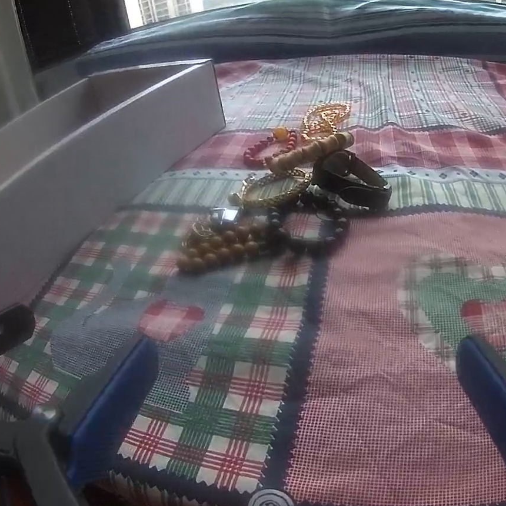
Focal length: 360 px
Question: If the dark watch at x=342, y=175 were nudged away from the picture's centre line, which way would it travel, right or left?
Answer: Right.

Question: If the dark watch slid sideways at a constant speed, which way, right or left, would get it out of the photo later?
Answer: Left.

